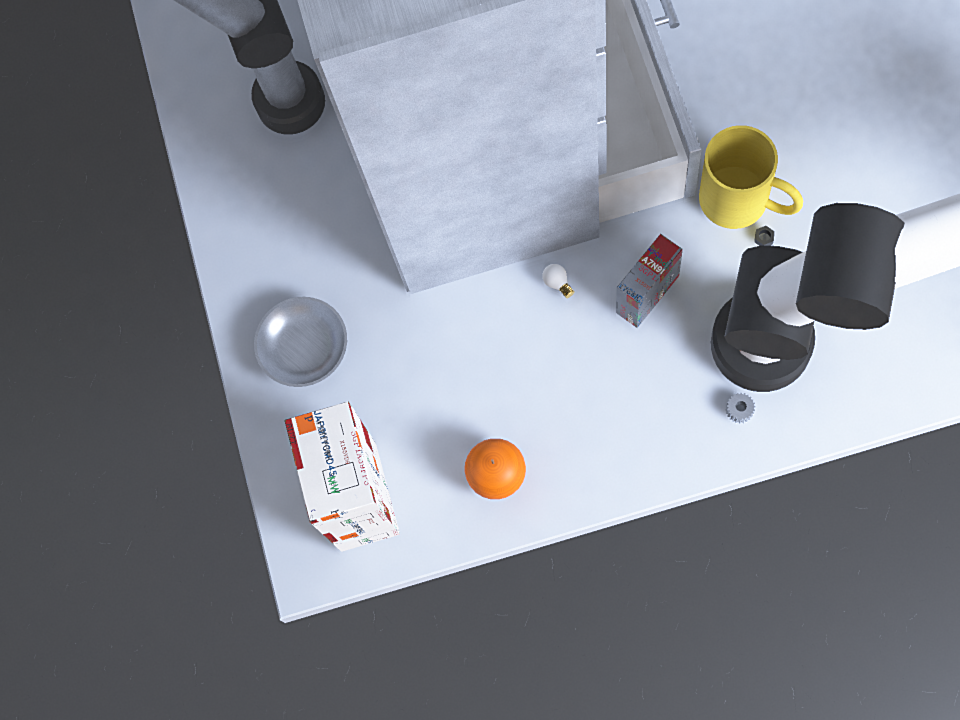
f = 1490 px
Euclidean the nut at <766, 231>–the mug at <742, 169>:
8 centimeters
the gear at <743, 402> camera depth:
151 centimeters
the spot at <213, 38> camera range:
170 centimeters
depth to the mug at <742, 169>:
159 centimeters
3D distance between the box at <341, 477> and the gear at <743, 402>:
43 centimeters
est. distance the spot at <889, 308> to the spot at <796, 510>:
109 centimeters
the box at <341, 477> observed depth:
136 centimeters
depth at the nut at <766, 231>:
157 centimeters
